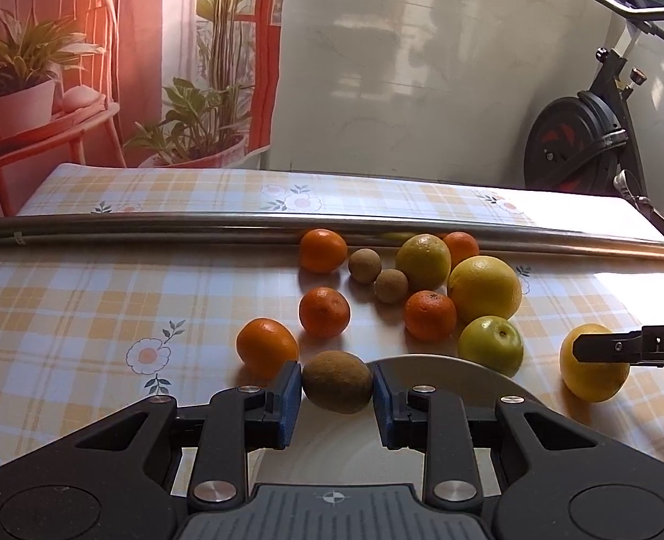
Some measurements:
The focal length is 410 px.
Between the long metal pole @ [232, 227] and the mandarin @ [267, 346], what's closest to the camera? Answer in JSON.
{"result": "mandarin"}
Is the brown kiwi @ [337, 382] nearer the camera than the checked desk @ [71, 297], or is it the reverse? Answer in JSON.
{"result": "brown kiwi"}
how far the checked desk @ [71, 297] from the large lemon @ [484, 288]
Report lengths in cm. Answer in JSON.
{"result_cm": 31.9}
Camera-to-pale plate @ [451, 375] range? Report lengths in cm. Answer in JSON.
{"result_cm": 24.4}
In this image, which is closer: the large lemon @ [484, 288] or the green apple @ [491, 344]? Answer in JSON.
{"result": "green apple"}
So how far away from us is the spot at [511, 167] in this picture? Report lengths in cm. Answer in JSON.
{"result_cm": 156.3}
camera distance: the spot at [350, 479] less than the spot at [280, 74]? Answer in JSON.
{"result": true}
